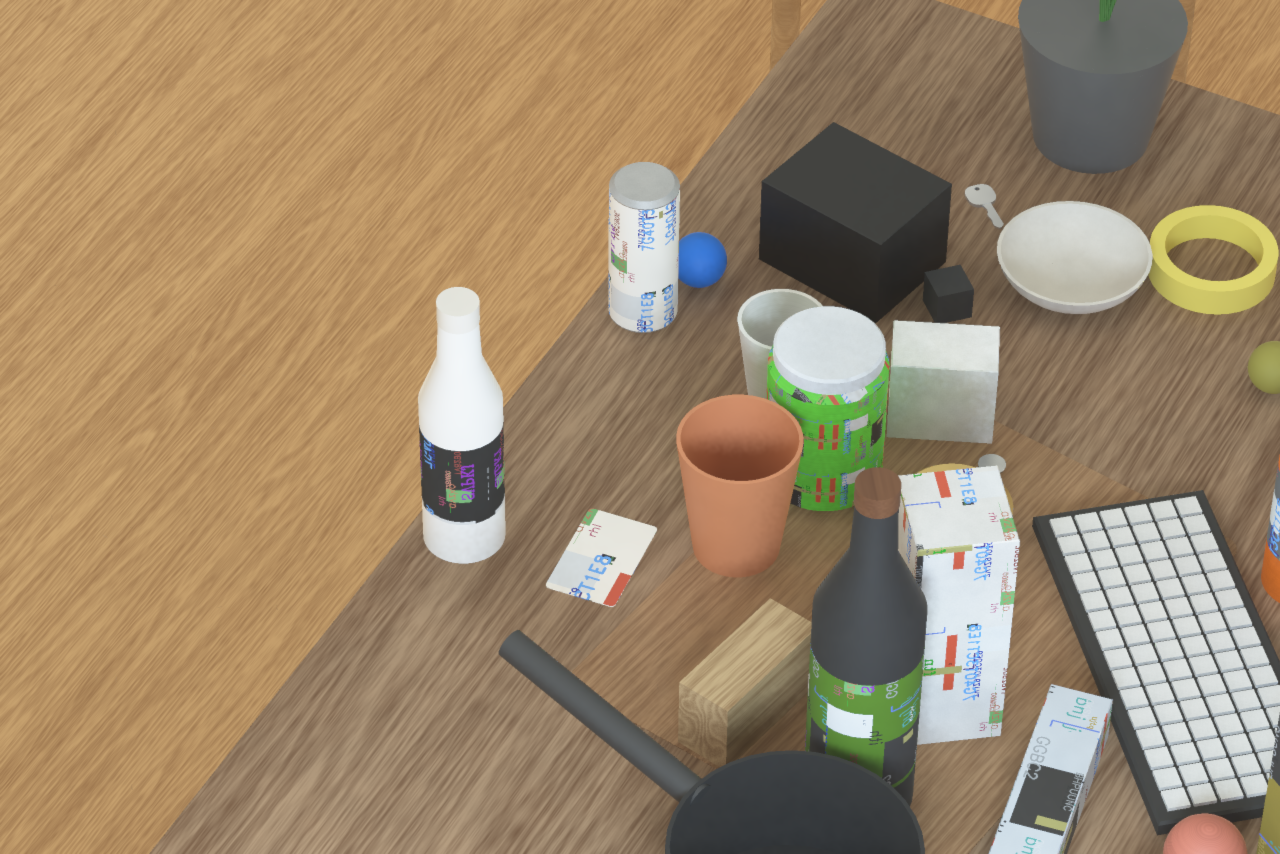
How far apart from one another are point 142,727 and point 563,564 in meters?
0.86

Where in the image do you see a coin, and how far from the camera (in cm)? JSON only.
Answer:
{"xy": [992, 461], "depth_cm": 326.4}

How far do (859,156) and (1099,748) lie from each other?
1.881ft

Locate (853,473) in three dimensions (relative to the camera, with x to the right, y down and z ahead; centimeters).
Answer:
(15.5, 3.4, 319.9)

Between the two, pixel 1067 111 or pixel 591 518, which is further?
pixel 1067 111

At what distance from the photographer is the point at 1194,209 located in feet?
11.27

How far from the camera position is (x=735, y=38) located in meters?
4.63

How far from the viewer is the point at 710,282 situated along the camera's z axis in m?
3.38

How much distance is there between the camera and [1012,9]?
466.7cm

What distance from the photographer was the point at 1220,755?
3.04m

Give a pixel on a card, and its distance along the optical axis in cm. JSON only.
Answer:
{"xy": [601, 557], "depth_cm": 319.3}

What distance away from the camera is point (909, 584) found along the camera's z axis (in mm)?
2880

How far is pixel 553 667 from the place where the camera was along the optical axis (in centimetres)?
295.7

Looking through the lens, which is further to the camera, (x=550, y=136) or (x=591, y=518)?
(x=550, y=136)

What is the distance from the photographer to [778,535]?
316.6 cm

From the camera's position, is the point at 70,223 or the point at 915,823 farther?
the point at 70,223

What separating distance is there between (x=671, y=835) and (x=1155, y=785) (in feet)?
1.18

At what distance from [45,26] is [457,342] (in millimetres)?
1694

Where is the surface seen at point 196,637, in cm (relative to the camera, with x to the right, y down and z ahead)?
(-40.4, 19.2, 401.2)
